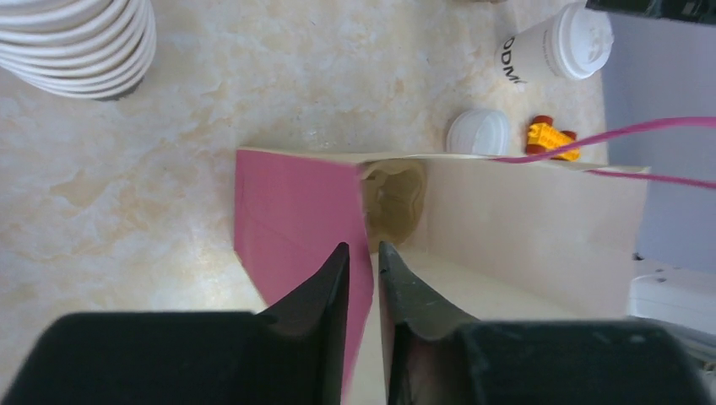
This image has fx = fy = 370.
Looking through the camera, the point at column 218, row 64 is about 35.9 centimeters away.
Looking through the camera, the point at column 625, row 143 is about 70.0 centimeters away.
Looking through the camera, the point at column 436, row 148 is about 49.0 centimeters away.
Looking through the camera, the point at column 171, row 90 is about 34.2 centimeters away.
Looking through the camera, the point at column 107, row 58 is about 18.6 centimeters away.
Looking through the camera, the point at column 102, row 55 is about 17.7 centimeters away.
